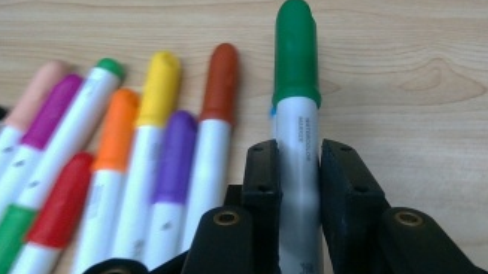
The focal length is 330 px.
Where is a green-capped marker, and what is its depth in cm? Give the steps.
Position in the image: (296, 66)
Opposite edges: (275, 55), (317, 55)
Apparent size = 317 - 275 = 42 px
Actual size ≈ 1.6 cm
Depth = focal length · actual size / apparent size = 330 · 1.6 / 42 = 12.6 cm
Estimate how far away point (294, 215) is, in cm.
9.4
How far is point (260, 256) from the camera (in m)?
0.079
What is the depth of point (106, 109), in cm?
18.0
